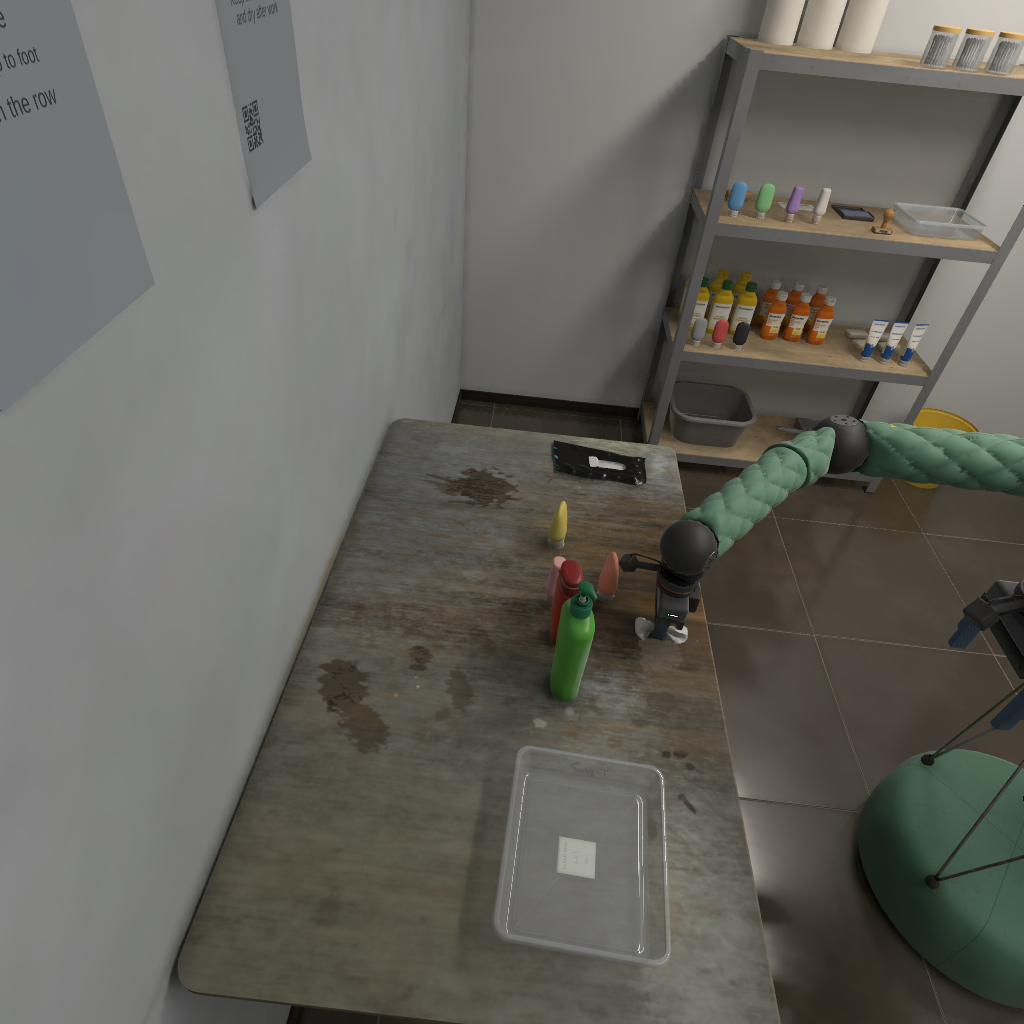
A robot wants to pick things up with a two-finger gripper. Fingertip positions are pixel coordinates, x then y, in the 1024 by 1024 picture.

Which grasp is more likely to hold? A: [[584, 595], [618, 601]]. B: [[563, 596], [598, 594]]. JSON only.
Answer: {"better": "B", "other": "finger_hits_object"}

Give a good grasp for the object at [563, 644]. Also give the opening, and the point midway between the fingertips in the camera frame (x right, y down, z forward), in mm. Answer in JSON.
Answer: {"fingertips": [[561, 599], [607, 606]], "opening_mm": 67, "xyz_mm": [104, 130, 943]}

